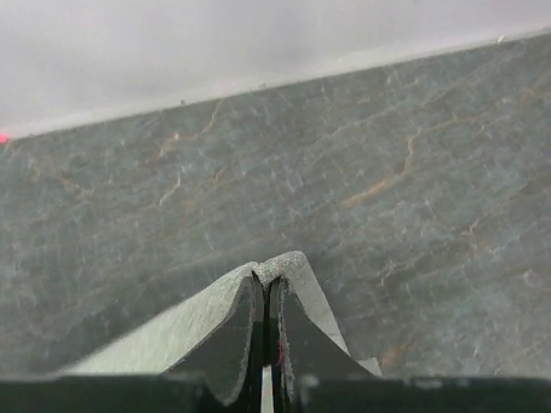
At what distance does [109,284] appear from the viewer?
0.550 m

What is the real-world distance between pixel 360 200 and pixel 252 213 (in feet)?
0.402

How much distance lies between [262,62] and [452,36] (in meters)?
0.224

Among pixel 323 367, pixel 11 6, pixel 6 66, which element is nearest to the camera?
pixel 323 367

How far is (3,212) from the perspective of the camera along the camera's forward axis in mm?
612

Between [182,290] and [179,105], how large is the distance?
0.238 m

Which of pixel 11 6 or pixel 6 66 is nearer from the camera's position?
pixel 11 6

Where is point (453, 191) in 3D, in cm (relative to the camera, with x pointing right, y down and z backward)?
(19.1, -1.6, -50.8)

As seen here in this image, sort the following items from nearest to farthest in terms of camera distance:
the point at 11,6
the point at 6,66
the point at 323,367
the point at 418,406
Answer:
the point at 418,406, the point at 323,367, the point at 11,6, the point at 6,66

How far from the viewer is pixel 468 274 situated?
0.478 meters

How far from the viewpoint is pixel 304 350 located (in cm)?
8.8

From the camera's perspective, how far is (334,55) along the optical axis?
22.40 inches

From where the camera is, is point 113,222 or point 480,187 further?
point 113,222

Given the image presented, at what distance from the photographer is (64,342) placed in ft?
1.762

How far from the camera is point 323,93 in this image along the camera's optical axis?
577 mm

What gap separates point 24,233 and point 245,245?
29.0 centimetres

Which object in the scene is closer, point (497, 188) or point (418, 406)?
point (418, 406)

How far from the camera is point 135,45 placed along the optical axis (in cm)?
52.3

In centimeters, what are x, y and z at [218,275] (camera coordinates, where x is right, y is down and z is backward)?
(-6.4, 7.7, -52.8)

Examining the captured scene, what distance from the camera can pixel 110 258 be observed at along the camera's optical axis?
560 millimetres

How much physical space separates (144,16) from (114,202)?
223mm

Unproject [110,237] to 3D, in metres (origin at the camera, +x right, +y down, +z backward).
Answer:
(-0.199, 0.038, -0.569)

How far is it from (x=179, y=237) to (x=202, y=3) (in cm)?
25.4
